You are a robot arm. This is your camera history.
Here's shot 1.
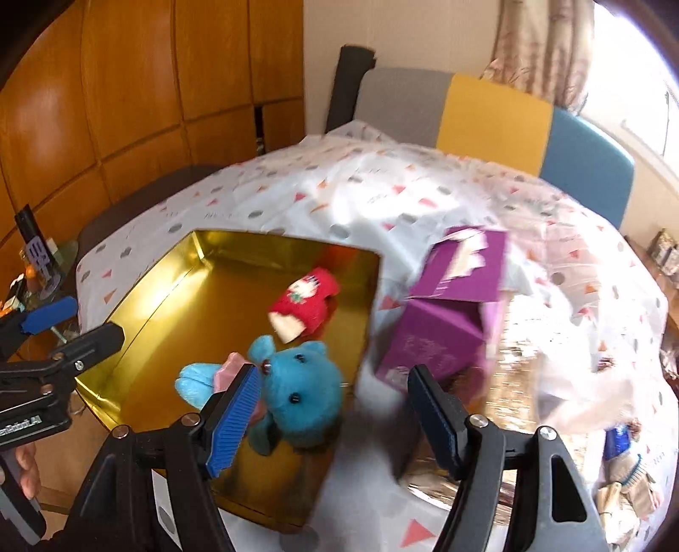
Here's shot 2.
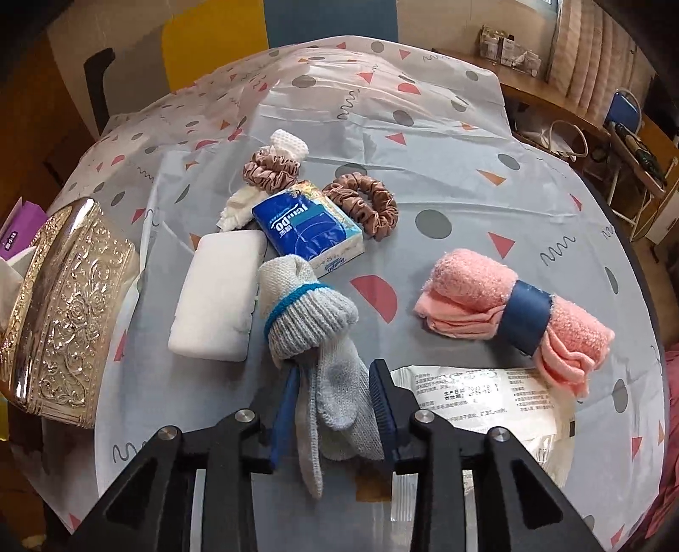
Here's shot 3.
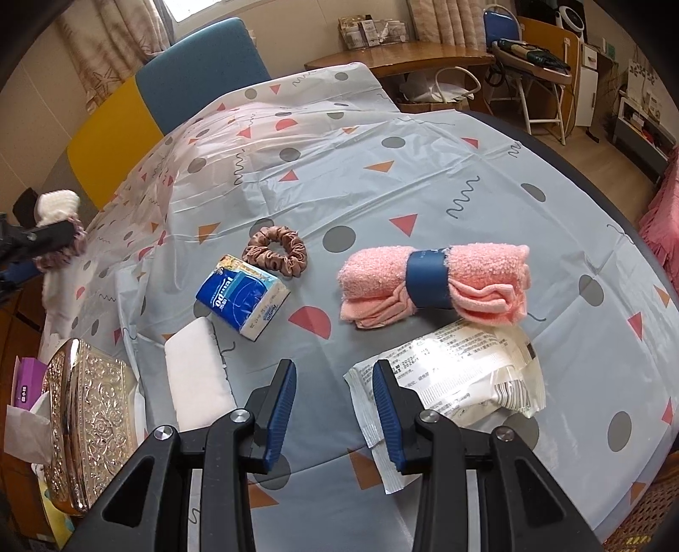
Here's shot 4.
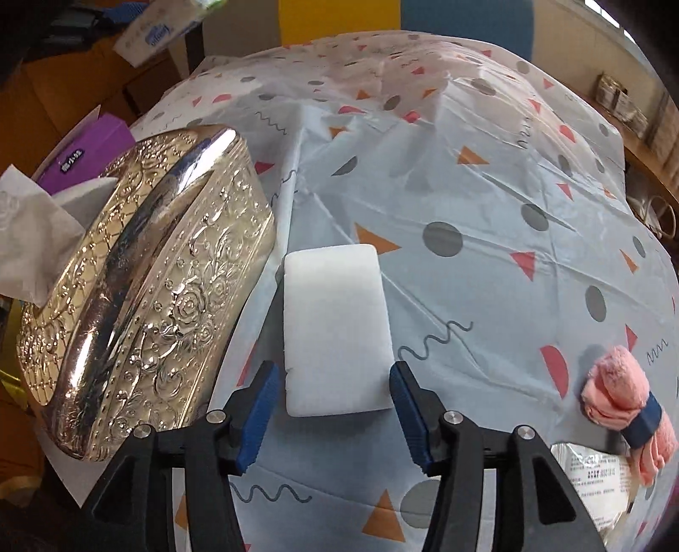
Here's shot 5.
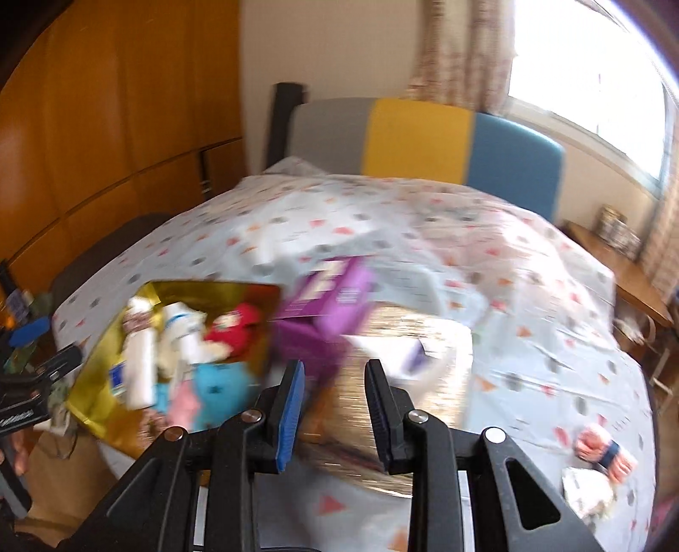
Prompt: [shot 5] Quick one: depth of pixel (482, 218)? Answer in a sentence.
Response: Measured from the camera, pixel (482, 218) is 600 millimeters away.

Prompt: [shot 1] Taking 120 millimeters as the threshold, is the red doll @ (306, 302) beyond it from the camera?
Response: Yes.

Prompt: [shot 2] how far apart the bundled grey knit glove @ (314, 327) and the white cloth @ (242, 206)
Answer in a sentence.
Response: Between the bundled grey knit glove @ (314, 327) and the white cloth @ (242, 206), the distance is 152 millimeters.

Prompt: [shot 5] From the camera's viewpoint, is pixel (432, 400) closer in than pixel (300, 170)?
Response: Yes.

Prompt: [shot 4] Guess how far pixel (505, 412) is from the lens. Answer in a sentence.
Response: Pixel (505, 412) has a depth from the camera of 119 millimeters.

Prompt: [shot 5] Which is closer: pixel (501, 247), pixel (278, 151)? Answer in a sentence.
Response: From the camera's viewpoint, the closer of pixel (501, 247) and pixel (278, 151) is pixel (501, 247).

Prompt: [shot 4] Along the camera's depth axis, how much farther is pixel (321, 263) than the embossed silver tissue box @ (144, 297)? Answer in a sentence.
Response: Compared with the embossed silver tissue box @ (144, 297), pixel (321, 263) is farther from the lens by 69 millimeters.

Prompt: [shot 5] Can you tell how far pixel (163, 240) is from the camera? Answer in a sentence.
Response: Along the camera's viewing axis, pixel (163, 240) is 622 millimeters out.

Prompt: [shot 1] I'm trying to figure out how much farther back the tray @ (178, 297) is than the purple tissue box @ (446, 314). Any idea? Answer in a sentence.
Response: Relative to the purple tissue box @ (446, 314), the tray @ (178, 297) is further back by 166 millimeters.

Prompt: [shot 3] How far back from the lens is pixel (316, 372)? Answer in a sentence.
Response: Pixel (316, 372) appears at a camera distance of 183 millimeters.

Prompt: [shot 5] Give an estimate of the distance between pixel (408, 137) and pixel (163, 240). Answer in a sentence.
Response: The real-world distance between pixel (408, 137) and pixel (163, 240) is approximately 888 millimeters.

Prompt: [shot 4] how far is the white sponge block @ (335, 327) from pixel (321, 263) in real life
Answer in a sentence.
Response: The Euclidean distance from pixel (321, 263) to the white sponge block @ (335, 327) measures 38 millimeters.

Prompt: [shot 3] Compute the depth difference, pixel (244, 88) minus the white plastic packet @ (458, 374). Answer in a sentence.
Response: How much farther pixel (244, 88) is than the white plastic packet @ (458, 374) from the camera: 339 millimeters.

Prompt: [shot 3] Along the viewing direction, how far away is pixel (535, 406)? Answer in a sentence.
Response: The camera sees pixel (535, 406) at a depth of 107 millimeters.

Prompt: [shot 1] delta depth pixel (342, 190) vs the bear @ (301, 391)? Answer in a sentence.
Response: Depth-wise, pixel (342, 190) exceeds the bear @ (301, 391) by 295 millimeters.

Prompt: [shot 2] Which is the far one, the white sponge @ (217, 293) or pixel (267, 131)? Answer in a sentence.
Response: Looking at the white sponge @ (217, 293) and pixel (267, 131), the one further back is pixel (267, 131).

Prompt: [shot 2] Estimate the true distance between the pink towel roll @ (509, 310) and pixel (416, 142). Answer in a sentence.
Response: distance from the pink towel roll @ (509, 310) to pixel (416, 142) is roughly 229 millimeters

